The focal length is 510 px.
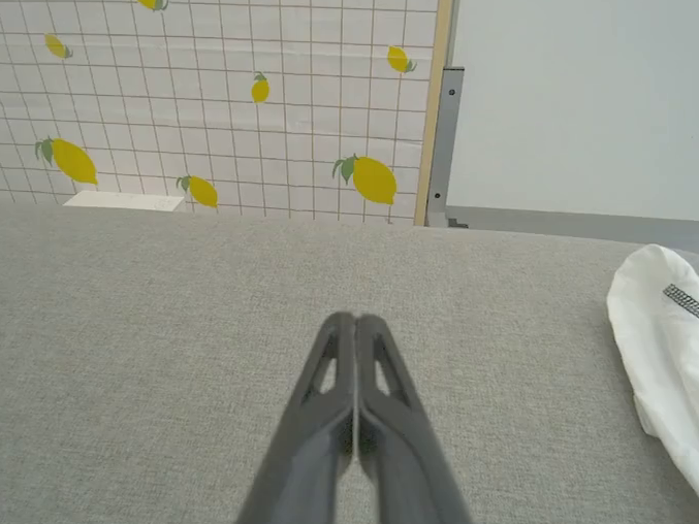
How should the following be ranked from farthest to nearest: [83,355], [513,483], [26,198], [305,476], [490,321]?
[26,198], [490,321], [83,355], [513,483], [305,476]

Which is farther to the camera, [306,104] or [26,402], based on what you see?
[306,104]

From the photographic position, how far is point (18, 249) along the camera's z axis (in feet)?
1.29

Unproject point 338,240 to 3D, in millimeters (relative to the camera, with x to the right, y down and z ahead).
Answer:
(-9, -17, 428)

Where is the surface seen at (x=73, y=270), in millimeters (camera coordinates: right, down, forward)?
(-202, 7, 367)

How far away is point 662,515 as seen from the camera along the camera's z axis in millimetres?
221

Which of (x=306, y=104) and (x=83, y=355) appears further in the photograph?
(x=306, y=104)

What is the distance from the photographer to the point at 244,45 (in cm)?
85.3

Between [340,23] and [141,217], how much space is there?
52.9 centimetres

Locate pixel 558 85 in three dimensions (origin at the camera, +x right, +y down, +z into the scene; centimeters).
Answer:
(40.1, -33.9, 100.0)

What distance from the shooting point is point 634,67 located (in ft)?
3.19

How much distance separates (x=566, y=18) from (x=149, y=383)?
0.97 metres

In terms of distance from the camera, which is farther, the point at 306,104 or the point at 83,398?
the point at 306,104

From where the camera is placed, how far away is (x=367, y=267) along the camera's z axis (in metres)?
0.39

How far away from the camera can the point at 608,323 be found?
1.118 ft

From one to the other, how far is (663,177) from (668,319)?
93.7cm

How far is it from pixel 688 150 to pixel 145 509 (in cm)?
117.8

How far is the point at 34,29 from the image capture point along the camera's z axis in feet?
2.85

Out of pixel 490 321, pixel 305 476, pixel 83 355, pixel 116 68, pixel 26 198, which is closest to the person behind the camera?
pixel 305 476

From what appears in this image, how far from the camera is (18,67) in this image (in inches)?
35.69

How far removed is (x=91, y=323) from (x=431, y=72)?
0.70 metres

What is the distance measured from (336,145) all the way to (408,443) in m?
0.89

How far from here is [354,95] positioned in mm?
880
